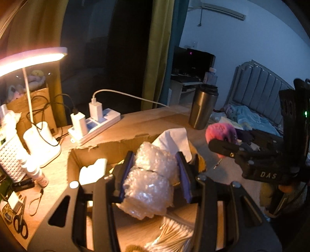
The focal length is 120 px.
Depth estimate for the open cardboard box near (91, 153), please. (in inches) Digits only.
8.8
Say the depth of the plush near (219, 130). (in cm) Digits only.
14.5
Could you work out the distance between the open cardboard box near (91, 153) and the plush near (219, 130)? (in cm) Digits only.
24.2
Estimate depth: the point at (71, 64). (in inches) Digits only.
19.5
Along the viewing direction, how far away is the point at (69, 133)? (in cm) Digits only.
29.9
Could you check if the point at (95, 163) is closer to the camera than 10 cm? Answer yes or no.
no
